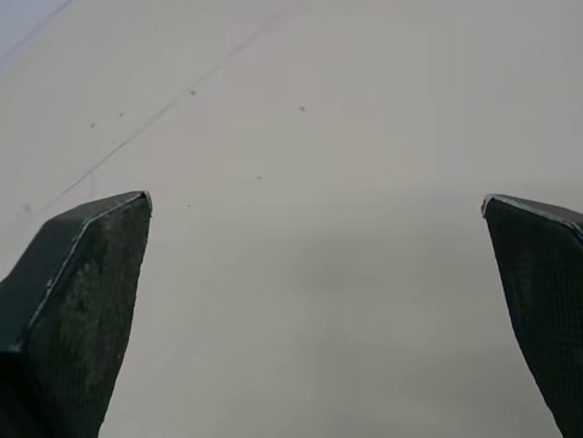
Point (541, 334) appears at a camera distance of 78 mm.
distance from point (118, 258) to point (99, 426) is roughly 26 mm
The straight-line distance between point (189, 92) and point (86, 326) is 292 mm.
